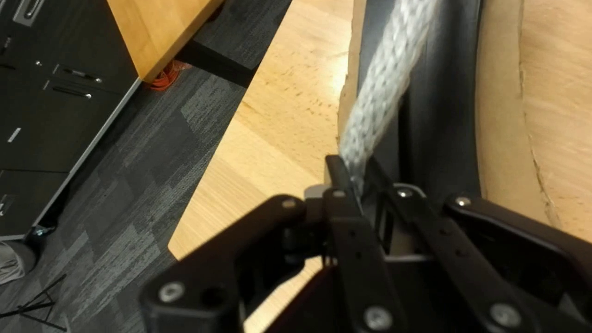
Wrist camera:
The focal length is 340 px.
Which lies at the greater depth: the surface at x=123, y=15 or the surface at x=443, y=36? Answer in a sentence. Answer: The surface at x=123, y=15 is the farther one.
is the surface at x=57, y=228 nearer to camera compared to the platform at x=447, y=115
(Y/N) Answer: N
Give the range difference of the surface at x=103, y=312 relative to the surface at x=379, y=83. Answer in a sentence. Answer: The surface at x=103, y=312 is 189.2 centimeters farther back.
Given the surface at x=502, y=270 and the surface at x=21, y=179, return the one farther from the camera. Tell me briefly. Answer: The surface at x=21, y=179, I'd say.
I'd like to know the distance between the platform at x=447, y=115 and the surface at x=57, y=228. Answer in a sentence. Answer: The distance is about 290.8 centimeters.
